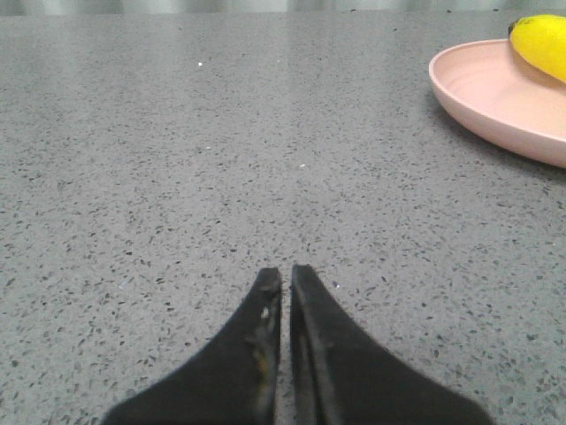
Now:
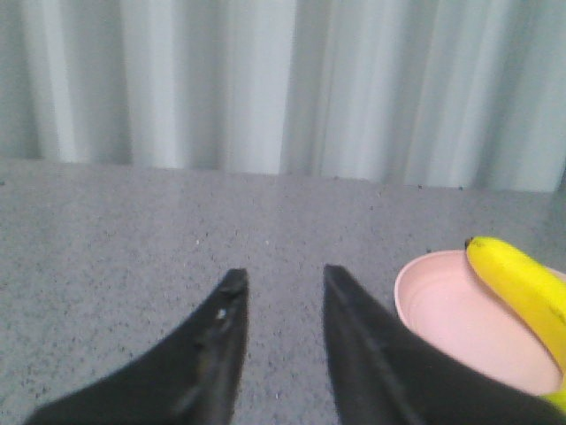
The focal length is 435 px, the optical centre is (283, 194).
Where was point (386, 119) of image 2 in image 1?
out of view
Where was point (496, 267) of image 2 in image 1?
[549, 42]
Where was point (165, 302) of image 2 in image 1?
[169, 109]
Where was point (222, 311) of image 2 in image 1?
on the gripper
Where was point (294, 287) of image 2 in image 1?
[313, 92]
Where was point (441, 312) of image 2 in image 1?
[483, 100]
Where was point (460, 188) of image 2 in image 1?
[495, 9]
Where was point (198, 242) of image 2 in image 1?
[201, 65]
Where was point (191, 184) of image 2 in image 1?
[189, 24]
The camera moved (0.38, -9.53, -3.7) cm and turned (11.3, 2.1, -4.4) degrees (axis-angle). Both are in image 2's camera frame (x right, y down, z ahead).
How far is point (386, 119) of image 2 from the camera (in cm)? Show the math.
Match in image 1: out of view, so can't triangulate
Depth ≈ 63.7 cm
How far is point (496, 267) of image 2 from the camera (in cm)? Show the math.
Match in image 1: (549, 42)
Lens distortion: small
With the camera's turn undone = (549, 42) rotated by (-11.3, -2.1, 4.4) degrees = (524, 154)
Shift in y = 154 - 267 = -113 px
Pixels from centre = 154 - 194 = -40 px
Depth = (focal length · move down - pixels from centre · move ahead) / shift = (435 · (-9.53) - (-40) · (-3.7)) / (-113) = (-4145.55 - 148) / (-113) = -4293.55 / (-113) = 38.0 cm
